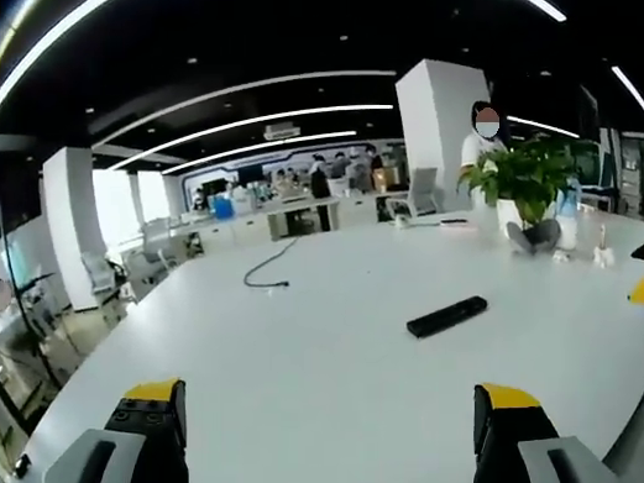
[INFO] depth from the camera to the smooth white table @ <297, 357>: 35.2 cm
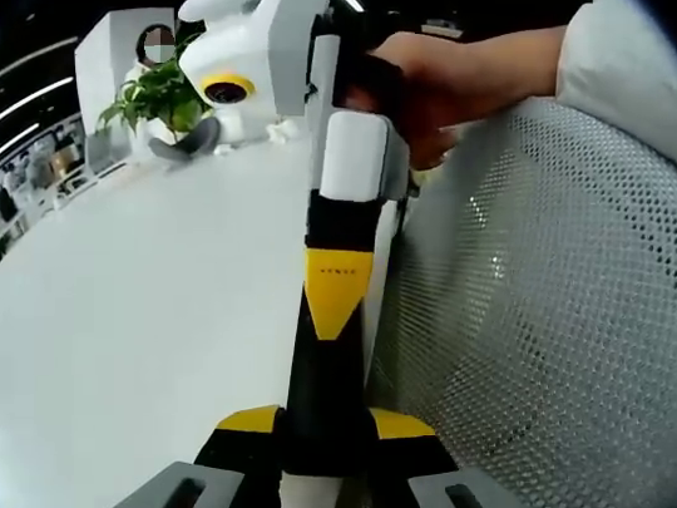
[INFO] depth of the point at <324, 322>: 11.3 cm
